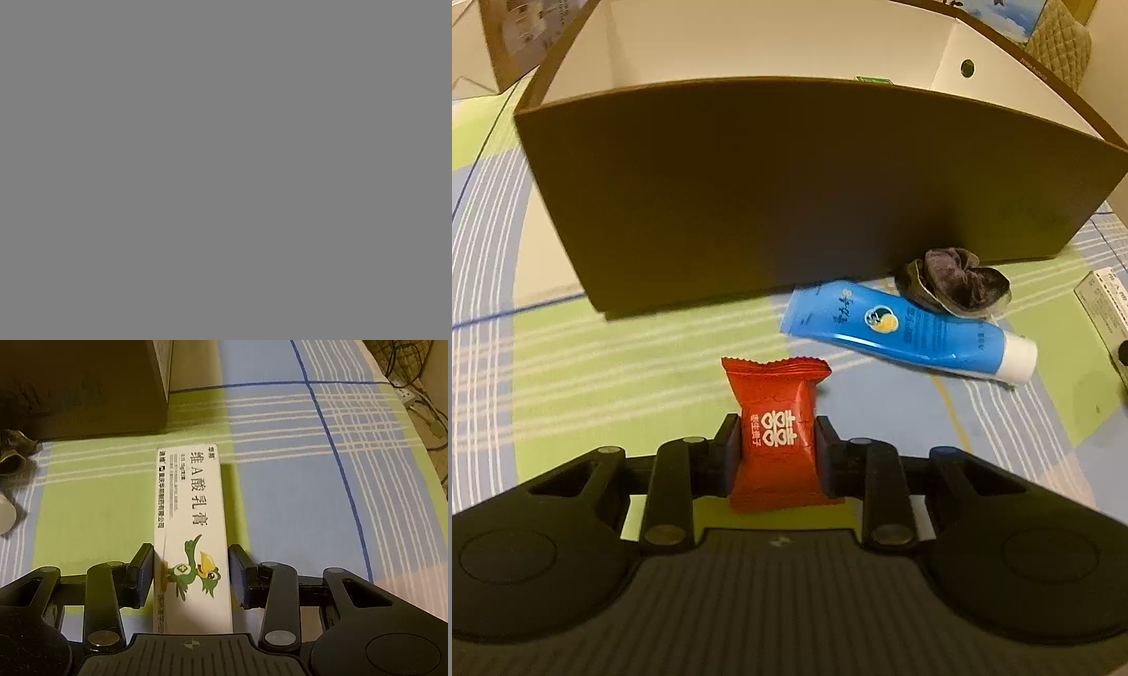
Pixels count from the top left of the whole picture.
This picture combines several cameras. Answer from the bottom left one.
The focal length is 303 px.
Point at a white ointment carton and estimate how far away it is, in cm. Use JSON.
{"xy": [192, 530], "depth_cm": 14.1}
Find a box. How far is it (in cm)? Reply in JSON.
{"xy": [30, 361], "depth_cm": 15.8}
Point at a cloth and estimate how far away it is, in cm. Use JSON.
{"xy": [1, 450], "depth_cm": 19.7}
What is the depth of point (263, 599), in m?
0.10
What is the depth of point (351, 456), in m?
0.20
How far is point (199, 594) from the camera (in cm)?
12.4
